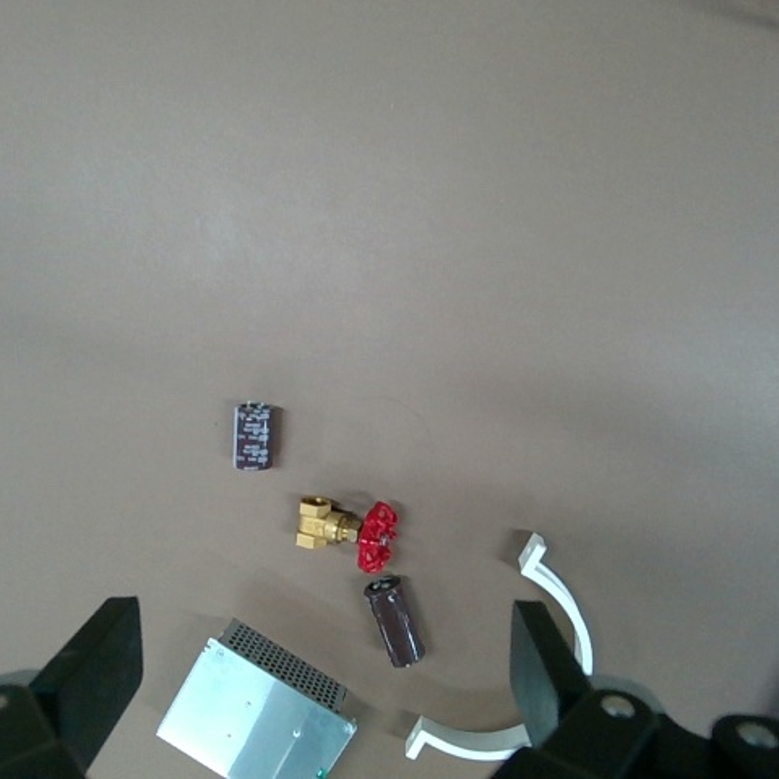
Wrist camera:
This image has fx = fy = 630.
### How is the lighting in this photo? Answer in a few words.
Soft and a bit dim, with faint shadows.

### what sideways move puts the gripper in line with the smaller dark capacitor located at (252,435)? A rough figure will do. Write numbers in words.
Left: seventy-three millimetres.

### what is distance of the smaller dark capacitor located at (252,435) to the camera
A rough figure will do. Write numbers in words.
Four hundred sixty-four millimetres.

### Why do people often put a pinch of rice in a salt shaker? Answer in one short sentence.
The rice absorbs moisture and helps keep the salt from clumping.

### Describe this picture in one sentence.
A black robot gripper is over a plain greyish-beige surface holding two dark cylindrical capacitors, a brass valve with a red handle, a metal box with a perforated side and a curved white part.

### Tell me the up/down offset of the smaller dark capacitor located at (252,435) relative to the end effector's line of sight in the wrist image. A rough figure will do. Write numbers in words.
Up: seven millimetres.

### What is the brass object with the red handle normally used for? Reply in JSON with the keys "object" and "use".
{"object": "valve", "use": "controlling or shutting off the flow of water or another fluid in a pipe"}

